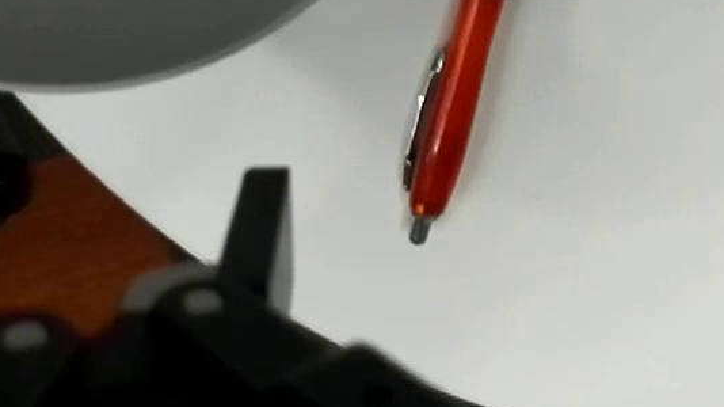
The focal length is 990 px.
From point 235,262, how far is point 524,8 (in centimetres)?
16.3

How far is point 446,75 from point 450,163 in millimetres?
27

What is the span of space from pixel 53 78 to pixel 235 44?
0.140 ft

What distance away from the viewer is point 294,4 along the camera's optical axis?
18.3 cm

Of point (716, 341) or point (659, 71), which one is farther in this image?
point (716, 341)

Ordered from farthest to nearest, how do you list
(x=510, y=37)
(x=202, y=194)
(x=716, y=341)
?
(x=716, y=341)
(x=202, y=194)
(x=510, y=37)

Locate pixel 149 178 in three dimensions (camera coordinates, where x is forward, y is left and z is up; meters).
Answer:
(0.299, 0.064, 0.008)

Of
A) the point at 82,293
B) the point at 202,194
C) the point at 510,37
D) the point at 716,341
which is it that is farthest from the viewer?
the point at 82,293

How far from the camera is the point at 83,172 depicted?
117.9 centimetres

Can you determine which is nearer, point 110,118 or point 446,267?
point 110,118

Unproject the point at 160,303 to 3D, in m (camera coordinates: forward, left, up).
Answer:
(0.117, 0.023, -0.011)

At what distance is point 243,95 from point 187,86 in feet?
0.05

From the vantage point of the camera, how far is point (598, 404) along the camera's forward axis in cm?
34.9

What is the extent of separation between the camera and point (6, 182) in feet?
3.75

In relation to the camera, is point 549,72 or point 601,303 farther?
point 601,303

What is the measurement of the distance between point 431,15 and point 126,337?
171mm

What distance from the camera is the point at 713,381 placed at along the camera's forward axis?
33.9 centimetres

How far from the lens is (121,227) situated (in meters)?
1.22

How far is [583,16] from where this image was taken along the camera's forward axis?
267 millimetres

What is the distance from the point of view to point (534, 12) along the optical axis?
267mm

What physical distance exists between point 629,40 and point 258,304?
0.601 ft

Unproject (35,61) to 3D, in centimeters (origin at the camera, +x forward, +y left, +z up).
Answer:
(20.8, 6.9, 3.0)

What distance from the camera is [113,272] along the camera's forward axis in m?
1.25
